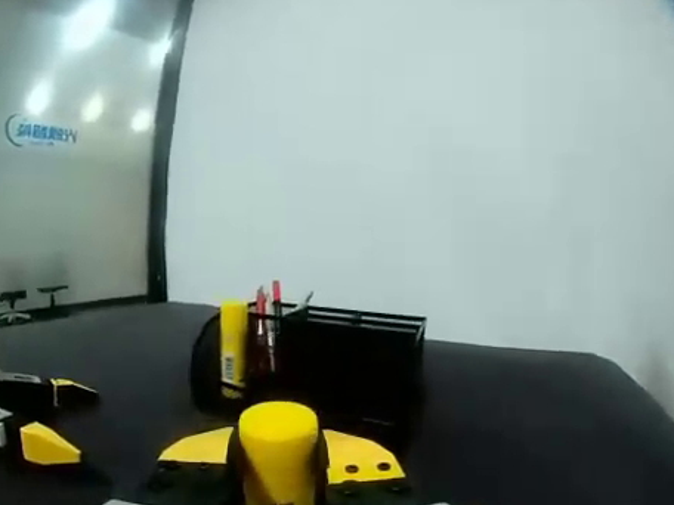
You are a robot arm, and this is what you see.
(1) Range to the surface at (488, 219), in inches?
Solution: Depth: 21.9 in.
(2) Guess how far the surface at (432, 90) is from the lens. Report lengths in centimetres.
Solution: I'd say 58.8 cm.
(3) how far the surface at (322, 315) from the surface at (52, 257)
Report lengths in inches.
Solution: Around 31.4 in, point to point.
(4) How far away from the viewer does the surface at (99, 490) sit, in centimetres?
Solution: Looks like 12.1 cm.
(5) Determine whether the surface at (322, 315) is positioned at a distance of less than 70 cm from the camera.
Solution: yep
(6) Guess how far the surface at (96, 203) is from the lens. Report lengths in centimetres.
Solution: Somewhere near 72.8 cm.
